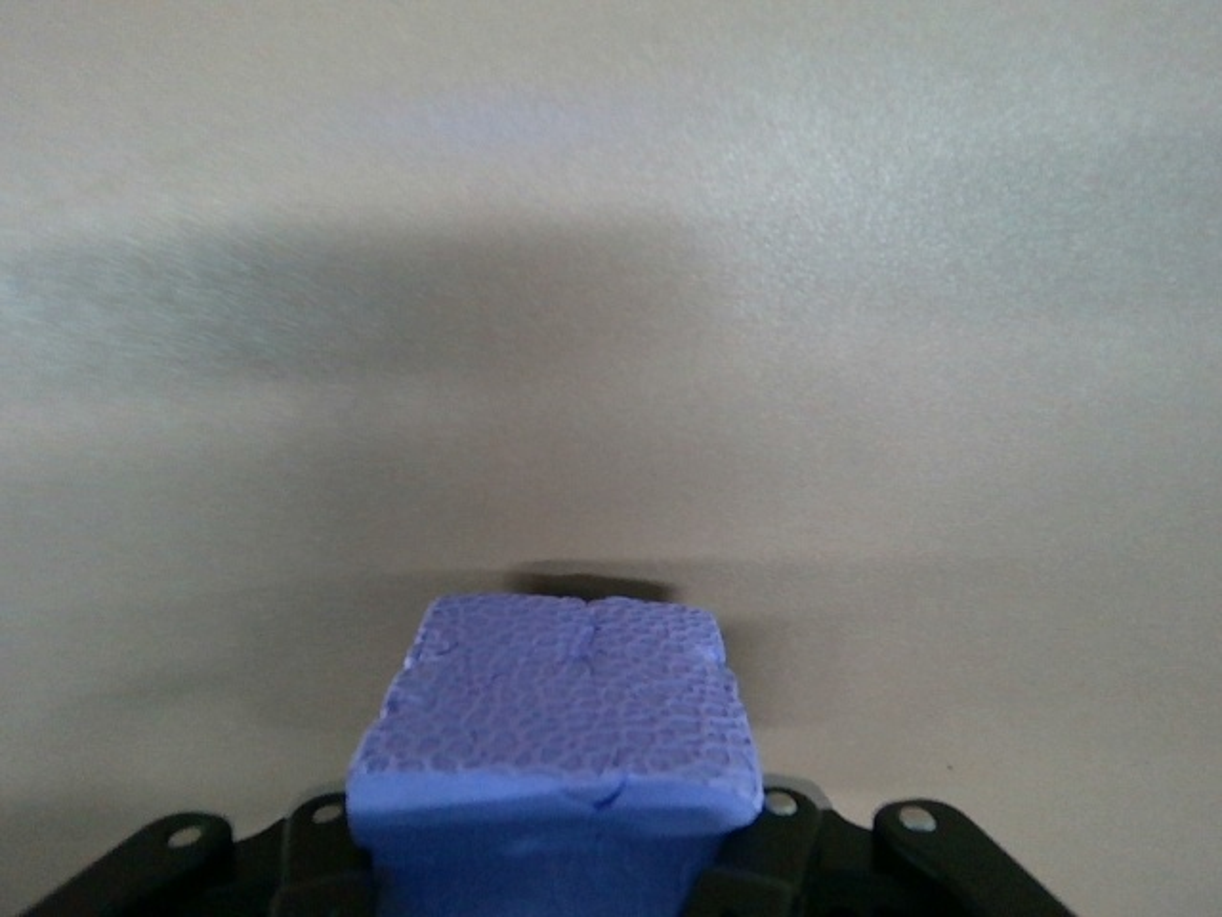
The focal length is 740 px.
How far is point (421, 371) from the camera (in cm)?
15.9
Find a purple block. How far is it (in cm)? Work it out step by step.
Position in the image: (558, 763)
Edge pixels: (356, 755), (755, 755)
Size in pixels = 755 - 356 = 399 px
Actual size ≈ 5.8 cm
Depth = focal length * actual size / size in pixels = 740 * 5.8 / 399 = 10.8 cm
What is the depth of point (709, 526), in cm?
16.7
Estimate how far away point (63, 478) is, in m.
0.17
